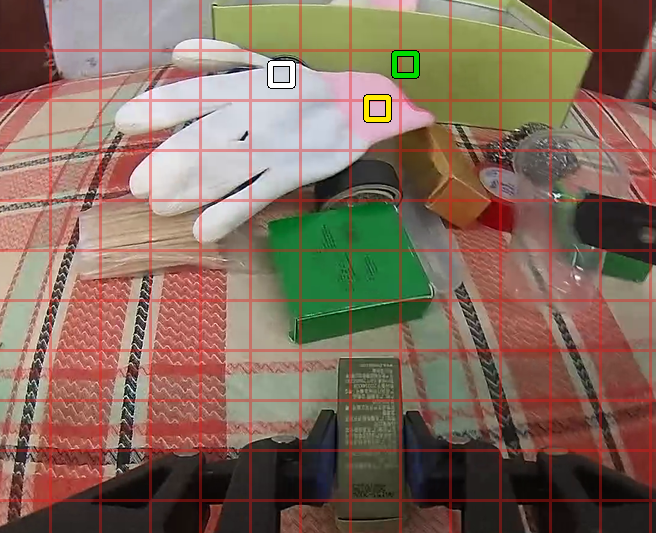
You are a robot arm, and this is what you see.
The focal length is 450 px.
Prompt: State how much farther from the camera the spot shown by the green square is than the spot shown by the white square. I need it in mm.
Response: 58 millimeters.

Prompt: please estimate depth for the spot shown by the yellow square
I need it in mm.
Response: 245 millimeters.

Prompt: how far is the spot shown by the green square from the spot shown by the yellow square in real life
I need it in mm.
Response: 72 millimeters.

